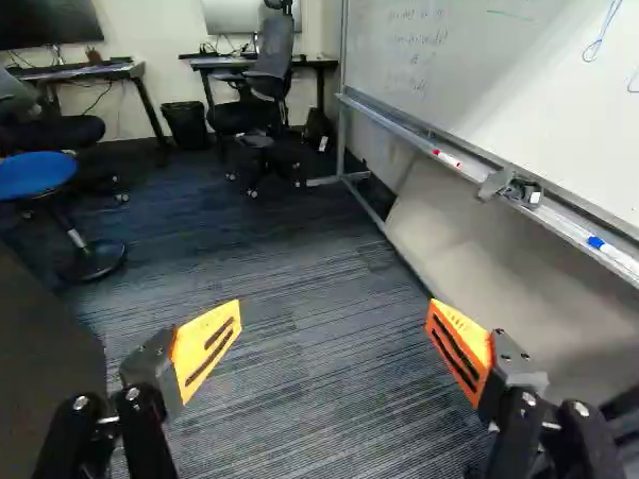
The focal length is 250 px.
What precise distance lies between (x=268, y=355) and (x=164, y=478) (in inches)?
40.60

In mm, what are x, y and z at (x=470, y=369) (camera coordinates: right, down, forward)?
(77, 66, 124)

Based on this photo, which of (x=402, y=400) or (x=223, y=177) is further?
(x=223, y=177)

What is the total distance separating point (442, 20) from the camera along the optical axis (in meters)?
0.82

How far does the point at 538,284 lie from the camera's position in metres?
0.77

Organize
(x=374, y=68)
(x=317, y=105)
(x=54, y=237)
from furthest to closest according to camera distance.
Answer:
1. (x=317, y=105)
2. (x=54, y=237)
3. (x=374, y=68)

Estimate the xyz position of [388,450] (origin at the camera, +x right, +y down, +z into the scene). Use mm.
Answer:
(218, 670, 766)

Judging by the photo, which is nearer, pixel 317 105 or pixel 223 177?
pixel 223 177

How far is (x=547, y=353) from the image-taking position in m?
0.77

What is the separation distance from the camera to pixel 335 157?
2.58 meters

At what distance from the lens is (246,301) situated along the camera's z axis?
4.003ft

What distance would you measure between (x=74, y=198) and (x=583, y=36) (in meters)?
2.77

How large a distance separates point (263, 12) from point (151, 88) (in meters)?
1.26

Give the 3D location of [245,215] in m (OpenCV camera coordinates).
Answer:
(-0.516, -0.167, 1.785)

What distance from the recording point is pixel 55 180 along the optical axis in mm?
1020

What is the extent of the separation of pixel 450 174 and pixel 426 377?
33.26 inches

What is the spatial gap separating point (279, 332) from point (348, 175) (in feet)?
4.56

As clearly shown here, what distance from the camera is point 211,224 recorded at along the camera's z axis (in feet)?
5.57

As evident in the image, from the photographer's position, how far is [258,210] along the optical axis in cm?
182.4

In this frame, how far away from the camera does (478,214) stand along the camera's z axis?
38.23 inches

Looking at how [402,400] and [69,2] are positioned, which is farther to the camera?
[69,2]

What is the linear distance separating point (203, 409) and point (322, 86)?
299.3cm

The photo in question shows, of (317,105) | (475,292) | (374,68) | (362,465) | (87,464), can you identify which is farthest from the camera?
(317,105)
